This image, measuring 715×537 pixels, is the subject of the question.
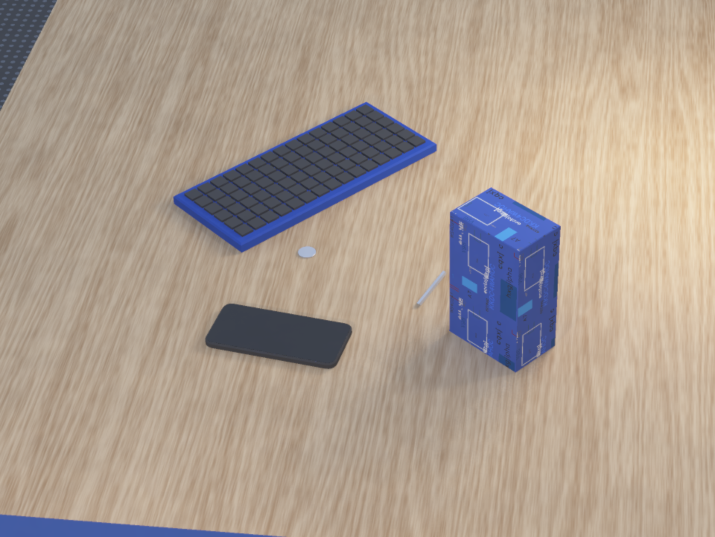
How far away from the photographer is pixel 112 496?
1.854 metres

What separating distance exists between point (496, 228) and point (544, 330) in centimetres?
13.8

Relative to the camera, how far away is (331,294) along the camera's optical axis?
2096 millimetres

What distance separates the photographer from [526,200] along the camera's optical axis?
222.6cm

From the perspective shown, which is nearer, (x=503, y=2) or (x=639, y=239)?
(x=639, y=239)

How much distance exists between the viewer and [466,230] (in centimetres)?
193.5

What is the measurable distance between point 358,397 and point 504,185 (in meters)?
0.412

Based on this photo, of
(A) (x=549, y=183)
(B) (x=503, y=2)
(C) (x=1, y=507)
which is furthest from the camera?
(B) (x=503, y=2)

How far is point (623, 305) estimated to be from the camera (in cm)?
206.7

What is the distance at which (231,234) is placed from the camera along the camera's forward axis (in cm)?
216.5

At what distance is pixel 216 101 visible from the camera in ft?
7.919

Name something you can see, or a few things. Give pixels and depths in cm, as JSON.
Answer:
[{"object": "keyboard", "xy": [303, 176], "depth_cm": 224.8}, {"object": "phone", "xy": [279, 335], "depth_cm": 202.8}]

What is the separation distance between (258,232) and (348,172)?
153mm

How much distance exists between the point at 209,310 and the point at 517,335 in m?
0.351

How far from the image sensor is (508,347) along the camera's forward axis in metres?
1.972

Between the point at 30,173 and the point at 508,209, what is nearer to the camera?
the point at 508,209

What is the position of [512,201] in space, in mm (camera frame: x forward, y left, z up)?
(1952, -160, 69)

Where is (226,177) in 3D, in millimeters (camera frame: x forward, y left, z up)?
(2252, 156, 107)
